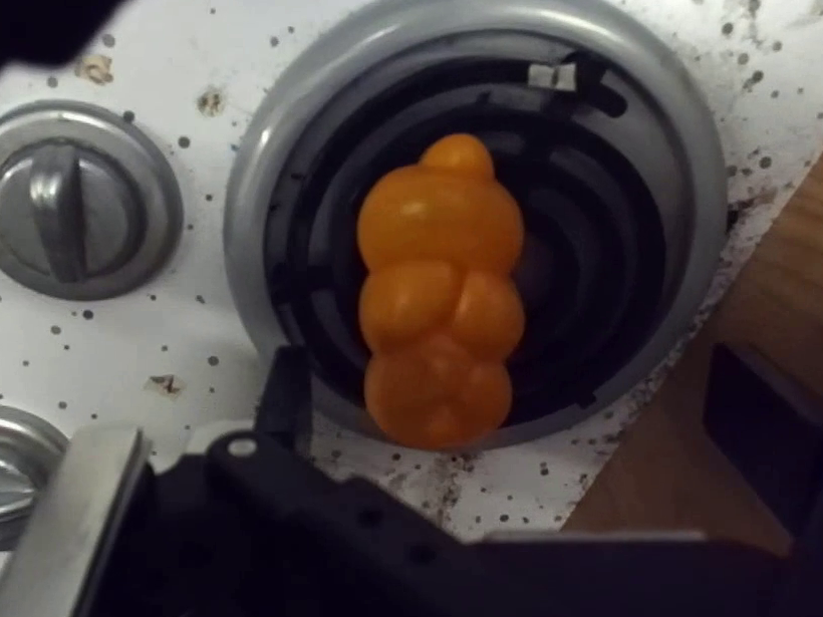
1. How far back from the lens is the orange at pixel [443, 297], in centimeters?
17 centimeters.
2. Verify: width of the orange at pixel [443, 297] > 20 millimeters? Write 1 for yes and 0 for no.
1
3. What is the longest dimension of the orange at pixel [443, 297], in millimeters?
Around 75 millimeters, longest side.
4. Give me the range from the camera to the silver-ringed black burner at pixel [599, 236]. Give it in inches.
Roughly 8 inches from the viewpoint.
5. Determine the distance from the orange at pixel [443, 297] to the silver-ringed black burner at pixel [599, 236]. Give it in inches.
That's roughly 2 inches.
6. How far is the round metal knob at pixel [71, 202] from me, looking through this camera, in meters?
Around 0.18 meters.
